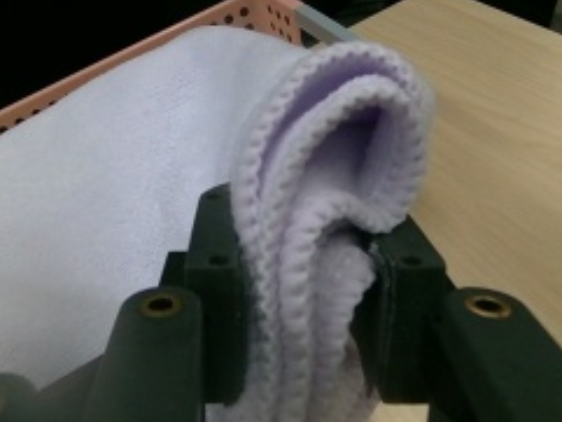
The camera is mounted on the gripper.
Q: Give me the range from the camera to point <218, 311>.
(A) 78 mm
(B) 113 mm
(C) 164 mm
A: A
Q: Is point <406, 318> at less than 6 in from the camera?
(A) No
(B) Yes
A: B
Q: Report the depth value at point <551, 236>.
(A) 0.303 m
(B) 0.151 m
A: A
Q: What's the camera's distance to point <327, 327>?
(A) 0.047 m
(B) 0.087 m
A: B
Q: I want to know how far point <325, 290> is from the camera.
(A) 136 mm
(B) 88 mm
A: B
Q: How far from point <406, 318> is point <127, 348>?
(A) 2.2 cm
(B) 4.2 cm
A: B
